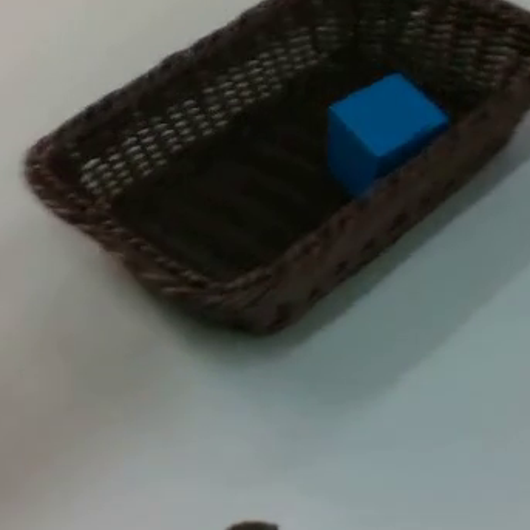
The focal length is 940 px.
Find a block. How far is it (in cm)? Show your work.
Pixel: (387, 129)
Edges: (327, 165), (422, 91)
Size in pixels = √((422 - 327)² + (165 - 91)²) = 120 px
Real size ≈ 7.1 cm
Distance = focal length × real size / size in pixels = 940 × 7.1 / 120 = 55.6 cm
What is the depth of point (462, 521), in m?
0.430
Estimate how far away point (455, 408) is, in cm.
47.2
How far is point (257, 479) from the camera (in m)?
0.451
